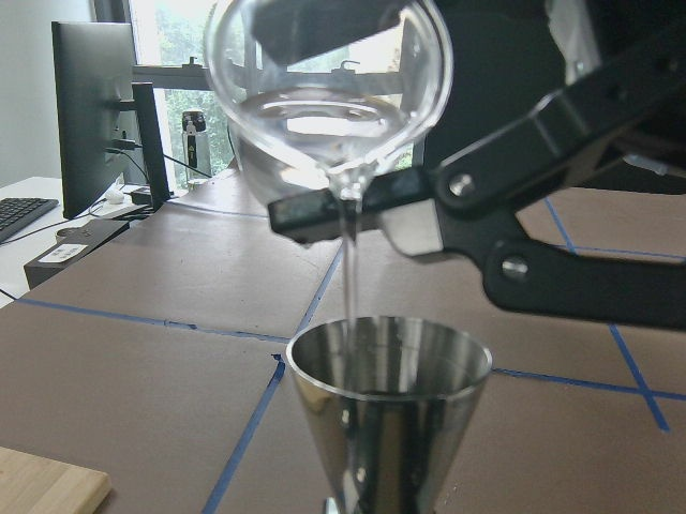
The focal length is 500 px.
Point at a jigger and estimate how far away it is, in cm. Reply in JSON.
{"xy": [389, 401], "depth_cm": 16.6}
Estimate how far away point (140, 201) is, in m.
1.289
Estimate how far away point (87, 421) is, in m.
0.483
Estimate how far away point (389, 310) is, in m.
0.689
